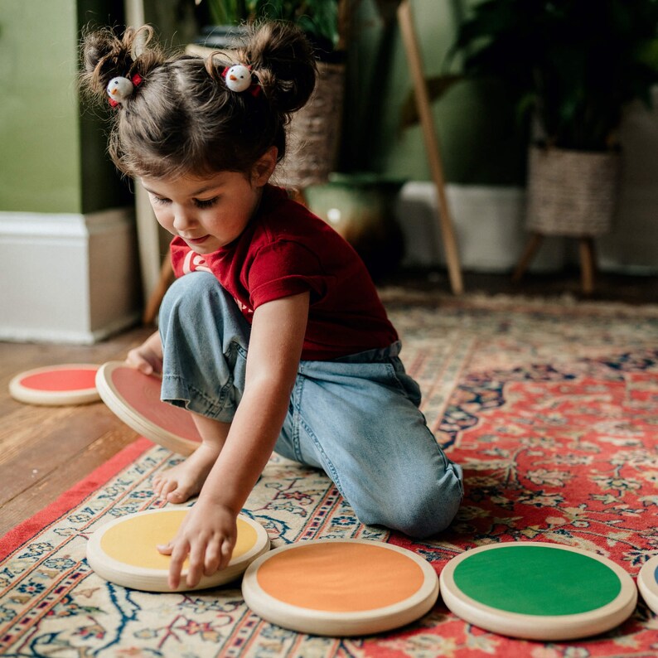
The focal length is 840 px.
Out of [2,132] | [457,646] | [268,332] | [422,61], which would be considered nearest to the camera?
[457,646]

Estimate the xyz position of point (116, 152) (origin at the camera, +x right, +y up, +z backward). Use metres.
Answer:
(-0.27, 0.22, -1.06)

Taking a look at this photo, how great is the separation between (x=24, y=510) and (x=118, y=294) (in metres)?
1.07

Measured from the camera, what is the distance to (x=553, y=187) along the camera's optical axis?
102 inches

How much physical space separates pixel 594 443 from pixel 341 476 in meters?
0.52

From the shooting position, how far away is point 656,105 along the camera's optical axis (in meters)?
2.78

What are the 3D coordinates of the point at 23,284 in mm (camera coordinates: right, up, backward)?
(-729, 106, -2004)

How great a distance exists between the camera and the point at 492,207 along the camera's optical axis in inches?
117

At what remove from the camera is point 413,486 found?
41.3 inches

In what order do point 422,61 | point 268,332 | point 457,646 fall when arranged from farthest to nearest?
point 422,61, point 268,332, point 457,646

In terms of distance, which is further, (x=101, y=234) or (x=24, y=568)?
(x=101, y=234)

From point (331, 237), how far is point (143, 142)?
273 mm

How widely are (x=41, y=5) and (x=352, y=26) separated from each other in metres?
1.16

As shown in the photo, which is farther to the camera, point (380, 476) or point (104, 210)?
point (104, 210)

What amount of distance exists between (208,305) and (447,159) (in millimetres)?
2033

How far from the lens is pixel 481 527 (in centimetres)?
108

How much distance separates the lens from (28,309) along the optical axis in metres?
2.02

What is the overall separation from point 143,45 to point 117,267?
1172 mm

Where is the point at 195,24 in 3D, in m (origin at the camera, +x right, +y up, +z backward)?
(-0.38, 0.88, -2.42)

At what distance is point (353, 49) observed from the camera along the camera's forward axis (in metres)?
2.95

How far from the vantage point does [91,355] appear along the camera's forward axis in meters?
1.89

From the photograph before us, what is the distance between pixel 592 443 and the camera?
4.57 ft
